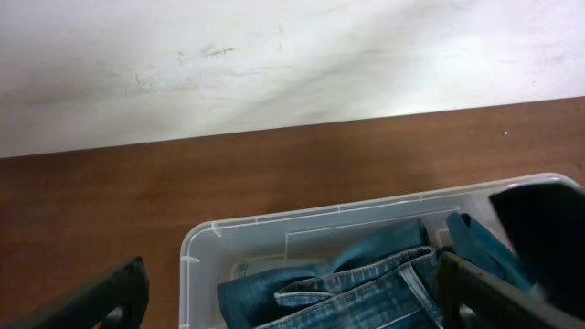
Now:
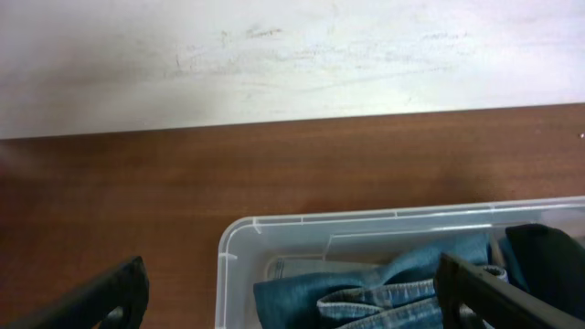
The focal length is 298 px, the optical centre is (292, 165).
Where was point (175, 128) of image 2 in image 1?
[140, 143]
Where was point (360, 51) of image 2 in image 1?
[307, 66]
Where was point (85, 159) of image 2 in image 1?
[47, 178]
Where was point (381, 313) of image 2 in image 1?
[332, 298]
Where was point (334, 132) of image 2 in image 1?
[292, 139]
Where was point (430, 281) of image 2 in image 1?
[373, 265]
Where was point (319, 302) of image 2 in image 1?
[276, 294]
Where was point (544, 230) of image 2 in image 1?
[467, 217]
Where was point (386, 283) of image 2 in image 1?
[335, 271]
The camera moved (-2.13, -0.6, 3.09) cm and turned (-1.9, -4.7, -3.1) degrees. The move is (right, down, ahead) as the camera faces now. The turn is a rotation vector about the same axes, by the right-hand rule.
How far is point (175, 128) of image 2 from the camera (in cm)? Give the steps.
In image 1: (140, 143)
Lens distortion: small
Corrected for the turn = (140, 143) rotated by (1.9, 4.7, 3.1) degrees = (171, 127)
Shift in x = 171 - 175 = -4 px, too small to triangulate
Depth by eye ~ 49.0 cm
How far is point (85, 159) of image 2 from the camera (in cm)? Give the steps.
In image 1: (47, 178)
Lens distortion: small
Corrected for the turn = (47, 178) rotated by (1.9, 4.7, 3.1) degrees = (85, 156)
Shift in y = 156 - 159 = -3 px, too small to triangulate
Depth by eye ~ 48.6 cm
